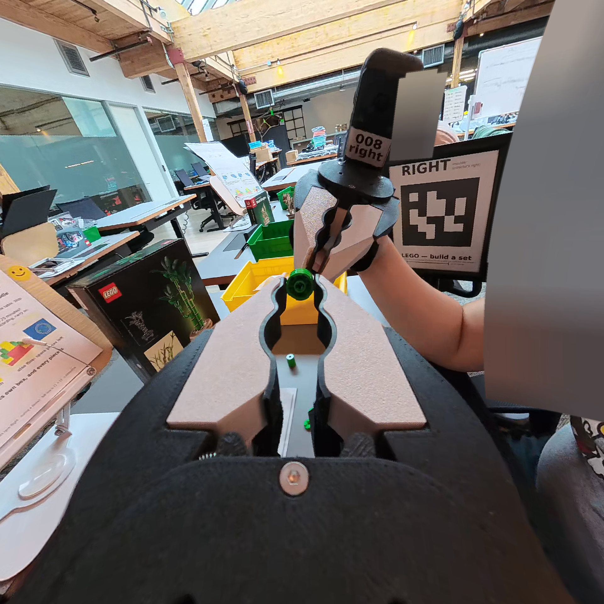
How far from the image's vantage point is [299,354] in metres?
0.547

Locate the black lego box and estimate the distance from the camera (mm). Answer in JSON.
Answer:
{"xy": [143, 300], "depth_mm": 443}

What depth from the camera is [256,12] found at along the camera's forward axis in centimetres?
447.0

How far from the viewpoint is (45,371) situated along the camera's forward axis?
363 millimetres

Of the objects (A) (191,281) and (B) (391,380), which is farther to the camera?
(A) (191,281)

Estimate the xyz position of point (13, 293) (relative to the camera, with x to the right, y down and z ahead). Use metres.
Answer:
(-0.416, -0.012, 0.365)

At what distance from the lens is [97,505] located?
0.164 ft

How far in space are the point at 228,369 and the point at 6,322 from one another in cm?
47.2

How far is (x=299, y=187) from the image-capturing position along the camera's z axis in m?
0.213

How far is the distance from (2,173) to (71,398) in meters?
3.107

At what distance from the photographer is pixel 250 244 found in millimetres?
870

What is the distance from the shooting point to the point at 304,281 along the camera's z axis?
140 millimetres

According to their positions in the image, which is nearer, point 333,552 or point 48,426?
point 333,552

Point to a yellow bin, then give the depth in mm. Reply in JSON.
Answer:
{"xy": [248, 287], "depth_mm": 747}

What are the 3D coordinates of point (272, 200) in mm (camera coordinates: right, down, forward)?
(-229, -802, 1997)

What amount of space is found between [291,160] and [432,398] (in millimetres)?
4308

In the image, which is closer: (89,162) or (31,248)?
(31,248)

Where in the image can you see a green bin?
(271, 238)

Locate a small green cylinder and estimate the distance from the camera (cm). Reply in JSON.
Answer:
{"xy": [290, 361], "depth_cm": 50.8}

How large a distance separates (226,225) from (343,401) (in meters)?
5.365

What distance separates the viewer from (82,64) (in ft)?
14.618
